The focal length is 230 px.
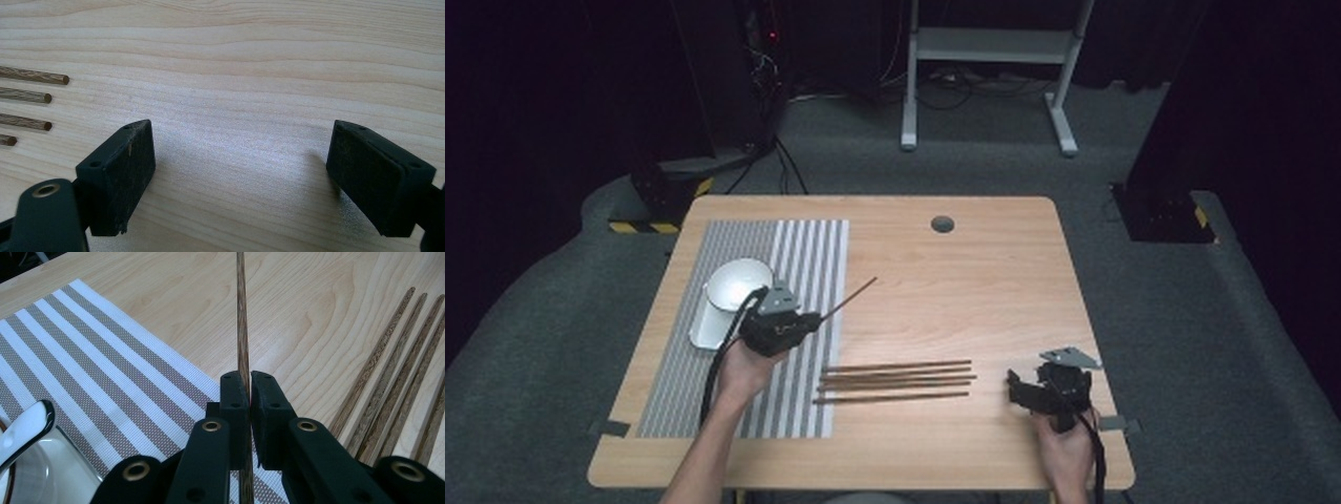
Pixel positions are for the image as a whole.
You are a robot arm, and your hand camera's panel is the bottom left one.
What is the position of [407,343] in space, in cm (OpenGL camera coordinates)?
(17.2, 3.2, -21.0)

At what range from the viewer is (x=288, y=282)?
0.27m

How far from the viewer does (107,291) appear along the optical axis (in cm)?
27.5

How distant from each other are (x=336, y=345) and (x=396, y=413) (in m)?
0.08

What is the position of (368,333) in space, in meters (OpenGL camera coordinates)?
(0.142, 0.043, -0.219)

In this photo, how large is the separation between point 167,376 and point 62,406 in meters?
0.09

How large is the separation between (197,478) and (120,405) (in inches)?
6.37

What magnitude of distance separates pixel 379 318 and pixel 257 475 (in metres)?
0.20

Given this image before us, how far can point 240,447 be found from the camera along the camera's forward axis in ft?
0.26

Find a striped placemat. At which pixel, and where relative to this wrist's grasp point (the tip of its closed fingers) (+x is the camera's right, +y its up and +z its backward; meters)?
(100, 373), offset (-0.123, 0.012, -0.097)

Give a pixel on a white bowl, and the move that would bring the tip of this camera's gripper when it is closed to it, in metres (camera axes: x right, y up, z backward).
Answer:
(66, 468), offset (-0.123, -0.058, -0.050)

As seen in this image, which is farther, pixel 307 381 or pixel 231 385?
pixel 307 381

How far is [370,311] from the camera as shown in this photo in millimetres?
234

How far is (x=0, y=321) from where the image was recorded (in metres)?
0.26

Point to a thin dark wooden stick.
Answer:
[241, 315]

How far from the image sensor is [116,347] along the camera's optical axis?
0.744ft

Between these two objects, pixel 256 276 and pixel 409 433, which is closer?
pixel 409 433

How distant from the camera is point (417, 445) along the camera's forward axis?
16.2 cm

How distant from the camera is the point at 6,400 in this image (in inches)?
7.87

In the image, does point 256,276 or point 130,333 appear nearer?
point 130,333
